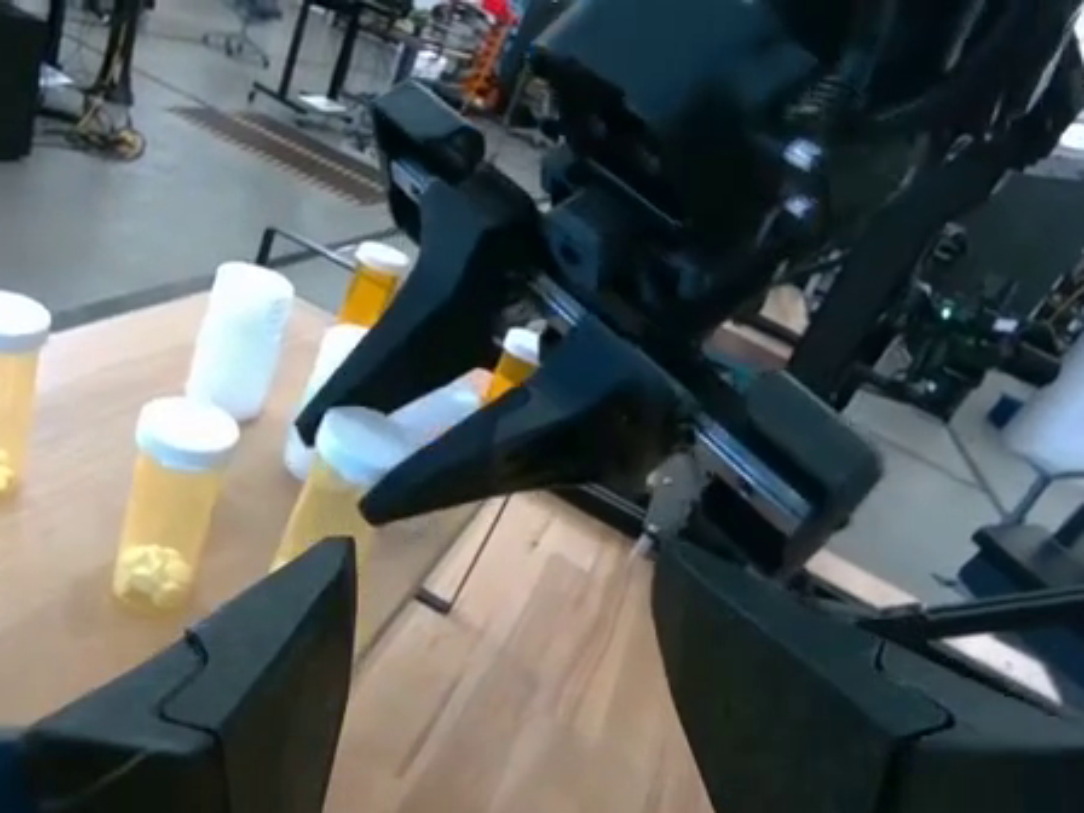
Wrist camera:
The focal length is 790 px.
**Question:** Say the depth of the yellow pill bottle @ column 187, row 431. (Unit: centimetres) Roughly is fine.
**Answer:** 21 centimetres.

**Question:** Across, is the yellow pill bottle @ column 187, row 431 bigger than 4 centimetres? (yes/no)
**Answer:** No.

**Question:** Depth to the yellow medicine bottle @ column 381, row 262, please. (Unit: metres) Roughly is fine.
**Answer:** 0.41 metres.

